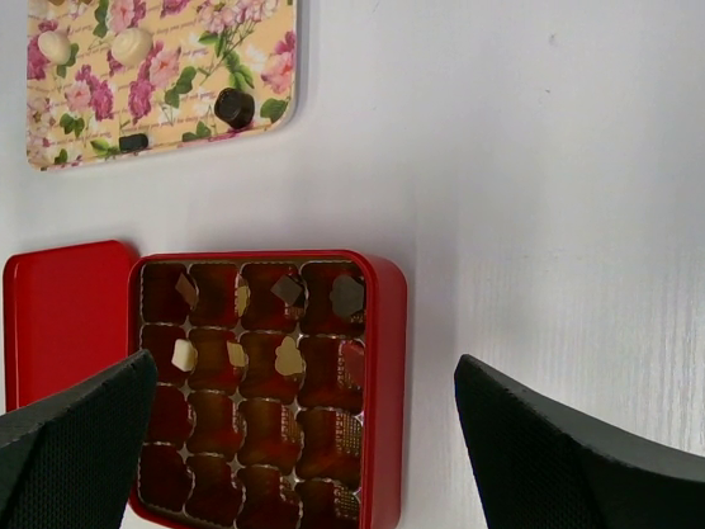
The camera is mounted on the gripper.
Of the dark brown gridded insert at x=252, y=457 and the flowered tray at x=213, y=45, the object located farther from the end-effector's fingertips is the flowered tray.
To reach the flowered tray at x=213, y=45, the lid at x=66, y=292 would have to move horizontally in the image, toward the right.
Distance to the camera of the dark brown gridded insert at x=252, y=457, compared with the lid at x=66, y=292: closer.
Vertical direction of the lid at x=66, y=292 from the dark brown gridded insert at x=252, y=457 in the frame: up
